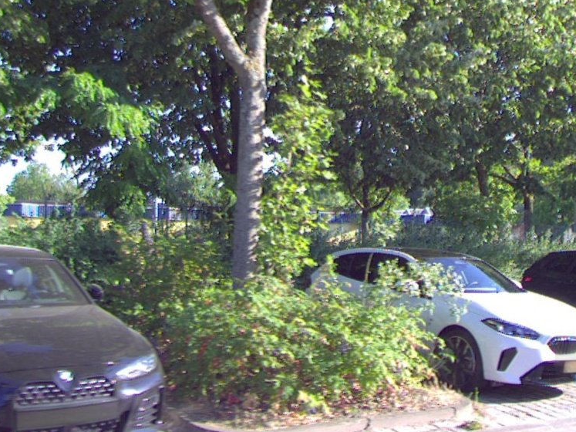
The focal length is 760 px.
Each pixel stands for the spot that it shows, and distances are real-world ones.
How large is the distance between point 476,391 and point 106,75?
8.48 m

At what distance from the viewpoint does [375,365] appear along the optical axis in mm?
6743

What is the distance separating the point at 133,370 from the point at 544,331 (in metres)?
4.50

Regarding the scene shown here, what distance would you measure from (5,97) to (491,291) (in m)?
8.26

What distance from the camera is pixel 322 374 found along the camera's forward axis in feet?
22.2

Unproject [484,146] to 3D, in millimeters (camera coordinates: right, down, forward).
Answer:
(5165, -1739, 20347)

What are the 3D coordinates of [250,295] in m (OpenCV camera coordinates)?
(-0.36, 0.72, 7.09)

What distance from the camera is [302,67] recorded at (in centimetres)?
852

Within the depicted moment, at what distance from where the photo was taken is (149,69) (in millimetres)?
14736

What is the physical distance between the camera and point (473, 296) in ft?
28.3

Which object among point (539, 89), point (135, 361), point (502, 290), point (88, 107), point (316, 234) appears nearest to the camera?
point (135, 361)

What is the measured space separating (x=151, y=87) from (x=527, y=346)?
810 cm

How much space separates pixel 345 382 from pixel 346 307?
1369mm

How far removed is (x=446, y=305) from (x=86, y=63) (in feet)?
26.4

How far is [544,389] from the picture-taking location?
8.35 meters

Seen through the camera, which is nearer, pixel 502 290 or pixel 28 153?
pixel 502 290

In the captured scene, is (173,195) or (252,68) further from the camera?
(173,195)

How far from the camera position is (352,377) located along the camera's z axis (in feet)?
24.5

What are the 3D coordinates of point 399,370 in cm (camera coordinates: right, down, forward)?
(108, 146, 745)

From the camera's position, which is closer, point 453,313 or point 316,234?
point 453,313

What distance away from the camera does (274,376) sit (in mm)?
7328

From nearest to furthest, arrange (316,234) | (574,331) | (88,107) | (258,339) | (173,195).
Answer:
(258,339) → (574,331) → (88,107) → (173,195) → (316,234)

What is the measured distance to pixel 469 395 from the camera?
25.6ft
